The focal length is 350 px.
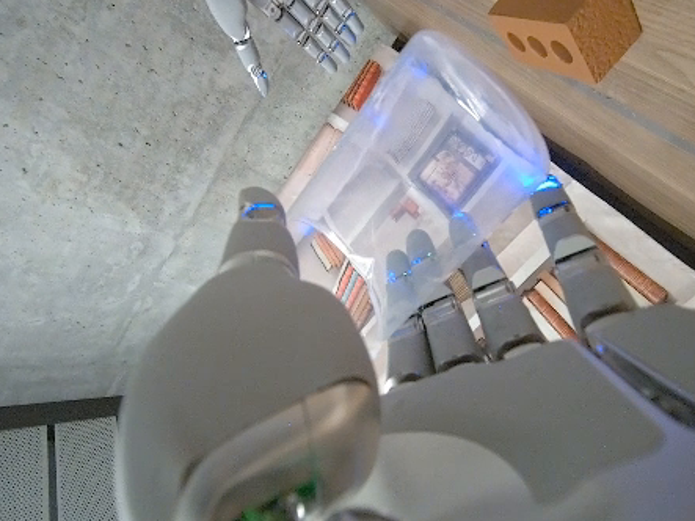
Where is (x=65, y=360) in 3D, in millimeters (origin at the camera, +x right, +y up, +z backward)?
(-922, -304, -1191)

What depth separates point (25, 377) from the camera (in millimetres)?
1164

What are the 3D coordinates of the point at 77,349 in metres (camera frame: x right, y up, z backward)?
(-0.882, -0.271, -1.192)

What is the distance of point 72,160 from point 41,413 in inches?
35.26

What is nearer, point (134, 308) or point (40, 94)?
point (40, 94)

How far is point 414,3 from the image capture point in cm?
57.7

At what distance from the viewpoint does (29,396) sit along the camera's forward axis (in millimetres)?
1219

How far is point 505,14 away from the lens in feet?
0.899

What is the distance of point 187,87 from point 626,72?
2.836 ft

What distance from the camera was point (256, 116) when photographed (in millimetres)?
974

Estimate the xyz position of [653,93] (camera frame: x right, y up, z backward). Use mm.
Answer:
(247, 124, -271)

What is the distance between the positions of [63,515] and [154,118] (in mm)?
1115

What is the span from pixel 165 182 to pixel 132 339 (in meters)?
0.609

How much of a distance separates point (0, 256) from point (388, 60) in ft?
3.373

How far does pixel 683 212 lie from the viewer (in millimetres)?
390

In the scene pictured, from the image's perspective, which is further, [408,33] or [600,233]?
[408,33]

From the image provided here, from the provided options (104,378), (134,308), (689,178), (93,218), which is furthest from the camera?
(104,378)

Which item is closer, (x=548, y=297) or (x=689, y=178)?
(x=689, y=178)

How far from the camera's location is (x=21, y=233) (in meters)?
0.894

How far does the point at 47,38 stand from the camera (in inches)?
27.73

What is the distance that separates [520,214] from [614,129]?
20.6 cm

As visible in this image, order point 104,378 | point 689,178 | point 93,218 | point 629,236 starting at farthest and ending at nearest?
1. point 104,378
2. point 93,218
3. point 629,236
4. point 689,178

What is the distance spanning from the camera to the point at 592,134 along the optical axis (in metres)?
0.424
